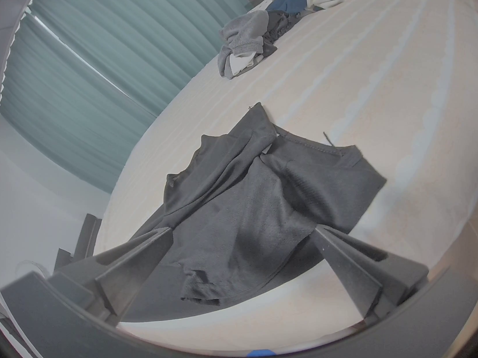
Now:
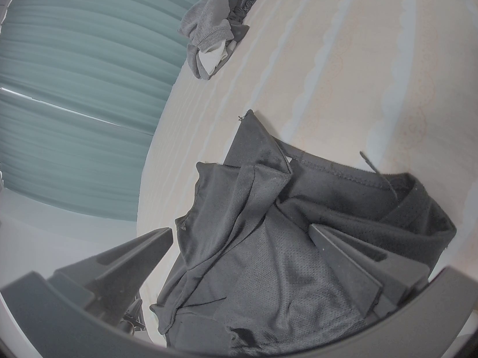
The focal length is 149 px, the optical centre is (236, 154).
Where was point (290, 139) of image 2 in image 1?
[281, 124]
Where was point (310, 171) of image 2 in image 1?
[289, 143]
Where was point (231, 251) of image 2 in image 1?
[211, 201]
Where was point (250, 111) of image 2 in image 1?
[259, 103]
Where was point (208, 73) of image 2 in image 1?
[232, 73]
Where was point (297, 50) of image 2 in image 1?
[304, 72]
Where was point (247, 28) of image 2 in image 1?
[275, 48]
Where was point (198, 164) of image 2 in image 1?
[203, 136]
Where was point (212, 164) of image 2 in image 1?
[215, 137]
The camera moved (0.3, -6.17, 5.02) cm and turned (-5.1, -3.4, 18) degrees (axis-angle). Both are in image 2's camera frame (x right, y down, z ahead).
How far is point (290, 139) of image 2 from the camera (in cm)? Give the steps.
Same point in image 1: (281, 124)
Lens distortion: small
Corrected for the turn = (281, 124) rotated by (5.1, 3.4, -18) degrees = (278, 95)
Disparity in y = 95 - 139 = -44 px
Pixels from centre = 95 - 154 = -59 px
Depth = (focal length * move down - pixels from centre * move ahead) / disparity = (149 * (-6.17) - (-59) * 5.02) / (-44) = (-919.33 - (-296.18)) / (-44) = -623.15 / (-44) = 14.2 cm
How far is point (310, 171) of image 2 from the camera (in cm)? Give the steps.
Same point in image 1: (289, 143)
Lens distortion: small
Corrected for the turn = (289, 143) rotated by (5.1, 3.4, -18) degrees = (292, 111)
Disparity in y = 111 - 171 = -60 px
Pixels from centre = 111 - 154 = -43 px
Depth = (focal length * move down - pixels from centre * move ahead) / disparity = (149 * (-6.17) - (-43) * 5.02) / (-60) = (-919.33 - (-215.86)) / (-60) = -703.47 / (-60) = 11.7 cm
